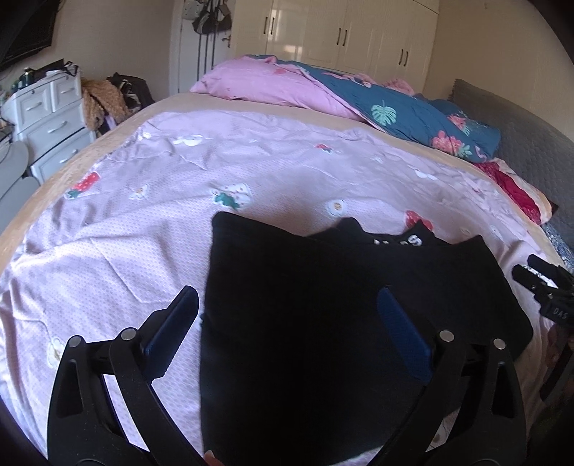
Could you tell me how far apart the black garment located at <323, 304> and the lilac strawberry-print bedspread located at <251, 168> really are?
Just about 259mm.
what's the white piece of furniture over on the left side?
it's a set of drawers.
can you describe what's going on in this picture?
a black piece of clothing is spread out on a bed with a pale lilac printed sheet, and black gripper fingers reach in from the bottom edge. folded bedding lies toward the far side of the bed. behind it there are cream cabinets and a white set of drawers.
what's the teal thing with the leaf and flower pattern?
it looks like a folded blanket or quilt.
